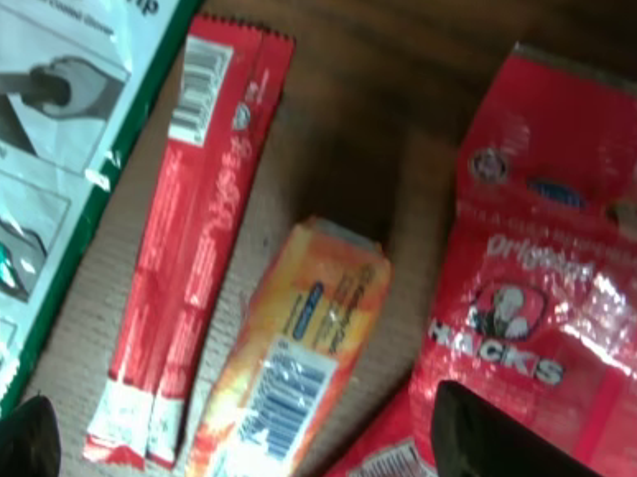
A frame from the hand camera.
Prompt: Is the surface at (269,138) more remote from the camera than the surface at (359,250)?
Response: Yes.

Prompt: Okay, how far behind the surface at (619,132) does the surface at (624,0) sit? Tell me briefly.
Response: Roughly 3.0 cm farther from the camera.

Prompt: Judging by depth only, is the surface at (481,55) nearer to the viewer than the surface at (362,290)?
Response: No.

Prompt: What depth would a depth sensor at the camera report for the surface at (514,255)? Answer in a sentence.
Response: It's roughly 14.0 cm from the lens.

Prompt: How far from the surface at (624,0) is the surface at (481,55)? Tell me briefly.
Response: ~4.0 cm

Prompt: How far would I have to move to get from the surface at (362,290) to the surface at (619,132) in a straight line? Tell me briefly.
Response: About 7.1 cm.

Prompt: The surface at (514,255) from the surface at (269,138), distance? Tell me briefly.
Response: Approximately 8.1 cm.

